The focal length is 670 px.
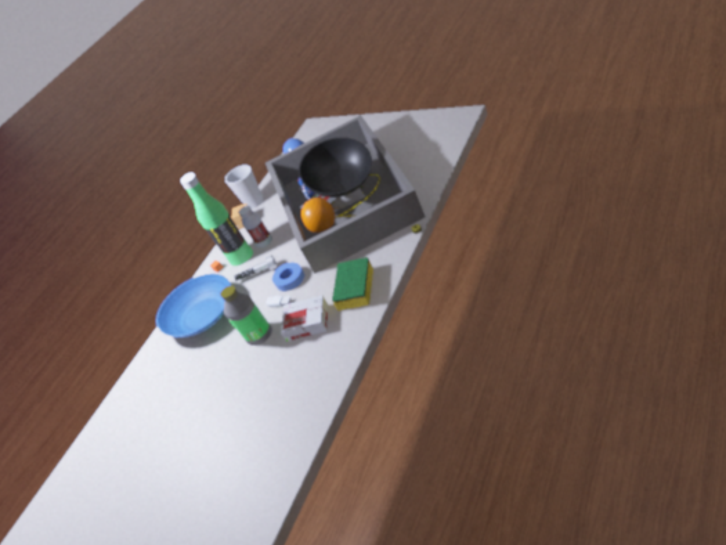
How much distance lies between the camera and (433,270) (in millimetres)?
2557

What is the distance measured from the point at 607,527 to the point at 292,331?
100.2 cm

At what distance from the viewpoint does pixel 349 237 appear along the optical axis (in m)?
1.377

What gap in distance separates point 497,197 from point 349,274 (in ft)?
5.084

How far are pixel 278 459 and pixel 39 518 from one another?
0.464 metres

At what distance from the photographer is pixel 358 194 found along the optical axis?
1.507 m

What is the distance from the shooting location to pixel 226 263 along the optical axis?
154.8 cm

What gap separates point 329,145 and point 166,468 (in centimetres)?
76.2

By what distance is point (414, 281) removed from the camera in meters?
2.553

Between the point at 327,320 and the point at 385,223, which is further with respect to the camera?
the point at 385,223

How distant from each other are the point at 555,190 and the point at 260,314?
167.9 centimetres

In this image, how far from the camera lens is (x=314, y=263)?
4.561 ft

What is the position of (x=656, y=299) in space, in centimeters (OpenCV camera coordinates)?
(92.4, 8.5, 209.6)

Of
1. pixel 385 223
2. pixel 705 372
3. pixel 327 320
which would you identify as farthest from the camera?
pixel 705 372

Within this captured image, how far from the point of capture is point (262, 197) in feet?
5.480

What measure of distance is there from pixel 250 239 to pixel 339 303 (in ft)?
1.276

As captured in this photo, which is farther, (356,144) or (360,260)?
(356,144)

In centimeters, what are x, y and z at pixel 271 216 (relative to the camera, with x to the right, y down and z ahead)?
(-21.7, -13.3, 161.6)

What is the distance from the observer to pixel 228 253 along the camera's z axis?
1.500 meters

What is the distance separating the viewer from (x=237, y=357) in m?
1.314

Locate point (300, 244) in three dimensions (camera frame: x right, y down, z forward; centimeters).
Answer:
(-12.5, -5.7, 136.7)

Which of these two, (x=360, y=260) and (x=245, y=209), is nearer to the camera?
(x=360, y=260)

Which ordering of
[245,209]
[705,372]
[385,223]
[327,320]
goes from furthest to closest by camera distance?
[705,372], [245,209], [385,223], [327,320]
